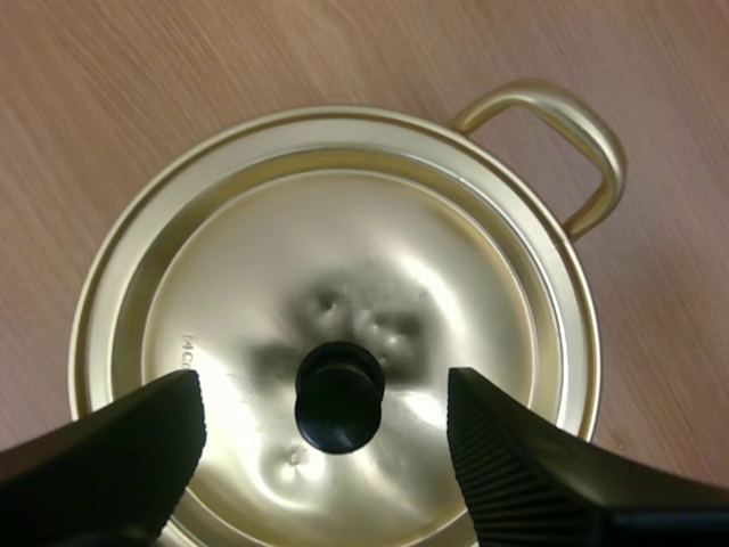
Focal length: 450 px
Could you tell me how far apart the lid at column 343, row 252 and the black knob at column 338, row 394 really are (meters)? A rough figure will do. roughly 0.05 m
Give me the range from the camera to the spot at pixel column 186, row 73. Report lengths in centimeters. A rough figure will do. 20 cm.
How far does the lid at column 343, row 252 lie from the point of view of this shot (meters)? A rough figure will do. I'd say 0.15 m.
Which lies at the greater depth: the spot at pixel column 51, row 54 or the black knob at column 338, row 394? the spot at pixel column 51, row 54
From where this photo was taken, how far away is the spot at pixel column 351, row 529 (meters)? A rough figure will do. About 0.15 m from the camera.
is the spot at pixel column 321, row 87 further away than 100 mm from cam Yes
